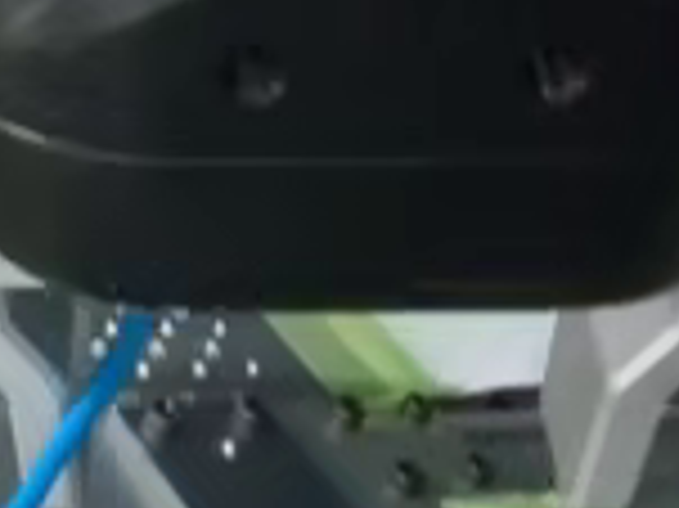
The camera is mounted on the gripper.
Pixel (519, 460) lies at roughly 43 centimeters from the camera.
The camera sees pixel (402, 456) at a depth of 40 centimeters.
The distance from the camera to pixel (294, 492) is 35 centimeters.
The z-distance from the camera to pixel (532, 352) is 50 centimeters.
